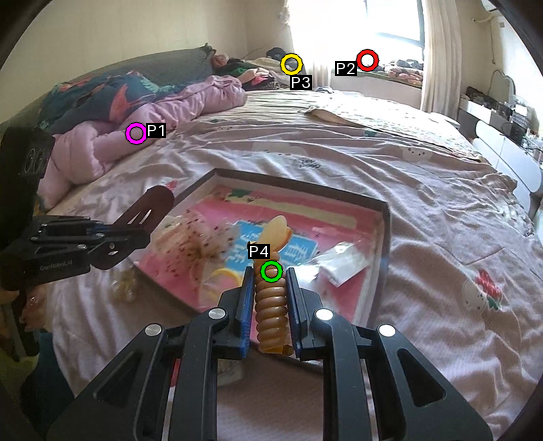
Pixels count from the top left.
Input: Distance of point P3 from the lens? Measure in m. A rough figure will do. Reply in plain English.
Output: Relative to the camera, point P3 sits at a depth of 1.99 m.
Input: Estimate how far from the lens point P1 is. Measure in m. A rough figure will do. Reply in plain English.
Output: The photo places point P1 at a depth of 0.63 m.
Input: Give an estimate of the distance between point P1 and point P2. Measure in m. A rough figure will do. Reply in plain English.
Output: A string stretched from point P1 to point P2 would measure 2.77 m.
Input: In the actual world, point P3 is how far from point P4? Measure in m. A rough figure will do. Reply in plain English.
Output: In the real scene, point P3 and point P4 are separated by 2.72 m, point to point.
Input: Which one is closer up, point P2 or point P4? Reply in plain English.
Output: Weighing point P2 against point P4 for camera distance, the nearer is point P4.
